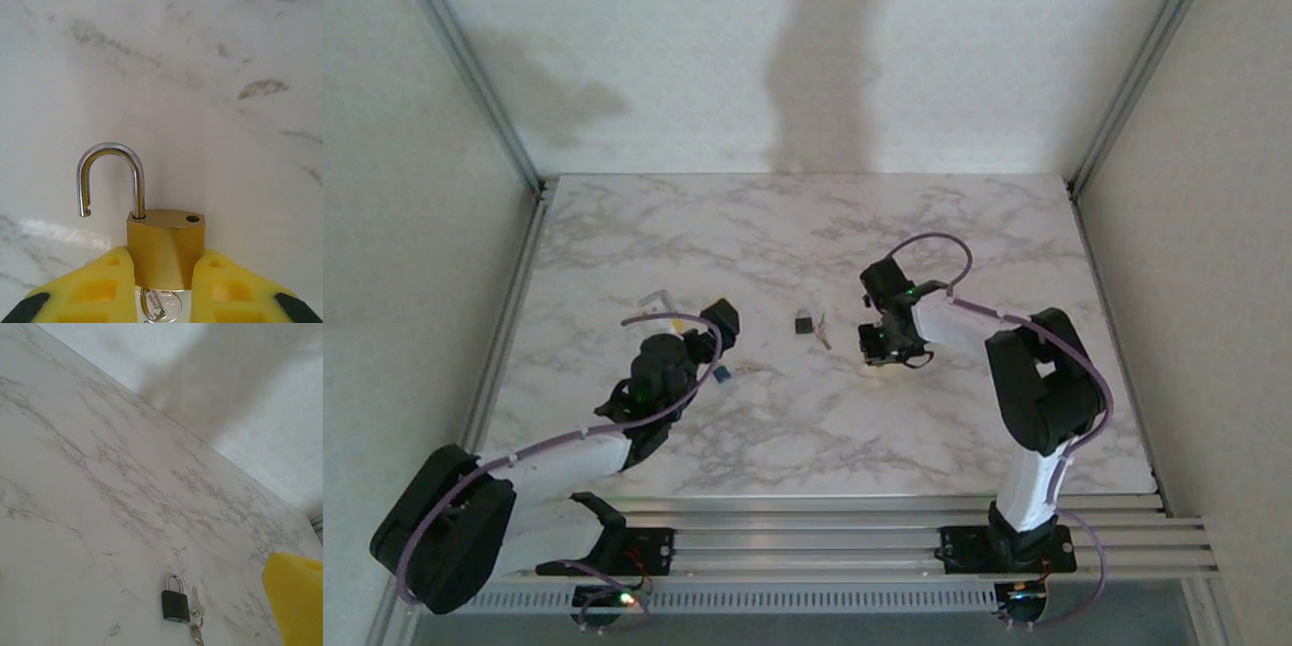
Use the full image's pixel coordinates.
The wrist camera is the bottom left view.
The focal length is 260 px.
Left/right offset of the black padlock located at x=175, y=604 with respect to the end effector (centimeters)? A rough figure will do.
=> 5 to the right
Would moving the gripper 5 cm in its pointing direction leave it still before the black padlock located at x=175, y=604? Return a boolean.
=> True
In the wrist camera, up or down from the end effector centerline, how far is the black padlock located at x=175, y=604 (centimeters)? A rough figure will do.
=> 17 down
